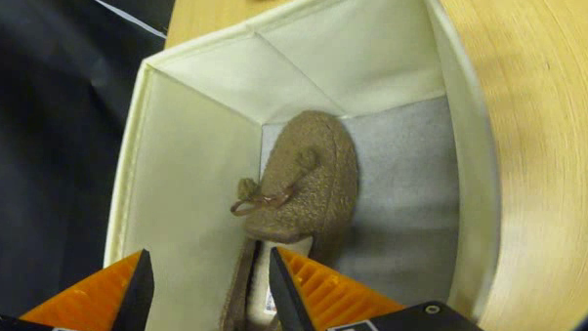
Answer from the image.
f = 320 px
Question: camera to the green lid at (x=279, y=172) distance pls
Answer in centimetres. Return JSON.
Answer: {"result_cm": null}

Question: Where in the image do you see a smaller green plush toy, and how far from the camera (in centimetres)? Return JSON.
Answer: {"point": null, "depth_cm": null}

